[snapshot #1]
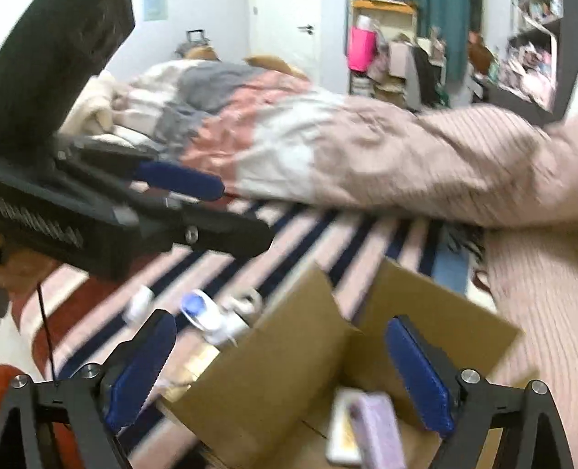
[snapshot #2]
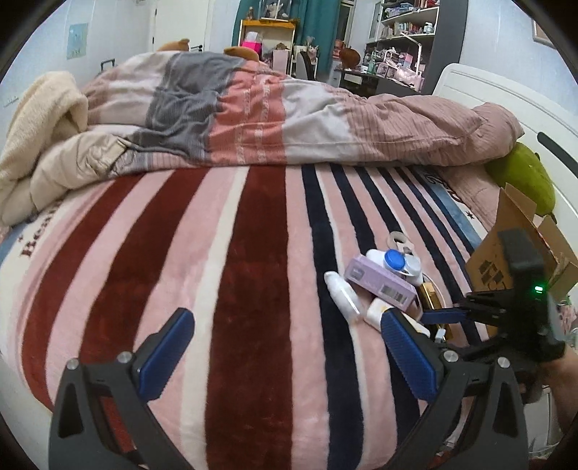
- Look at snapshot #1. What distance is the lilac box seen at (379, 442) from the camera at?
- ~7.5 inches.
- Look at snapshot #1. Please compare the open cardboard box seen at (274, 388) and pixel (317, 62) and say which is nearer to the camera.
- The open cardboard box seen at (274, 388).
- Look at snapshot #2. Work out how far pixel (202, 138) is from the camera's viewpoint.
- ~15.1 inches.
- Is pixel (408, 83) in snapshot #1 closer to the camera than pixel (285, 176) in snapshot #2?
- No.
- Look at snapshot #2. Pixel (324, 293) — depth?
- ~9.5 inches.
